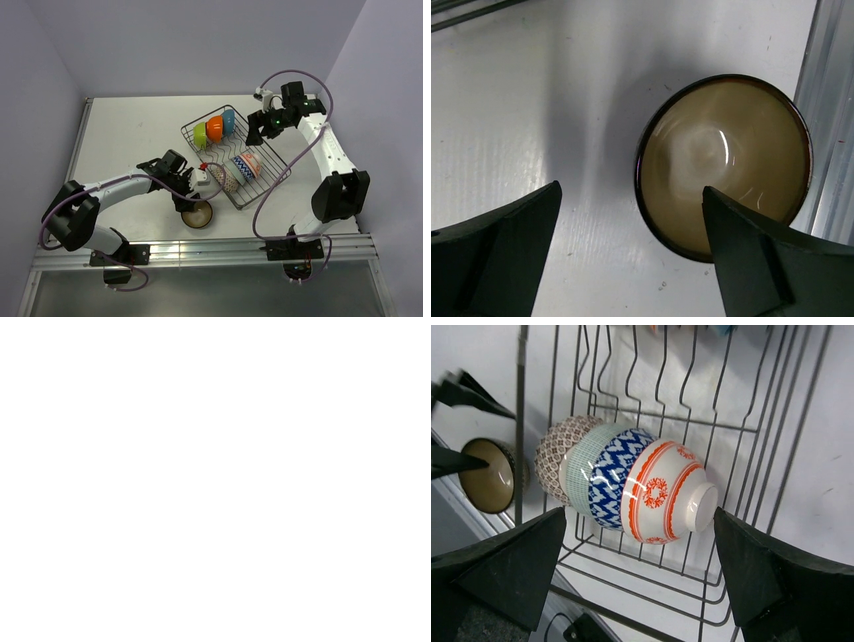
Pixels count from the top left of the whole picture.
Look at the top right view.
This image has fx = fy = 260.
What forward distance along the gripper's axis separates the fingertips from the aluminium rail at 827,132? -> About 3.2 in
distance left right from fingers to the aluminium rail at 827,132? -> Right 6.6 in
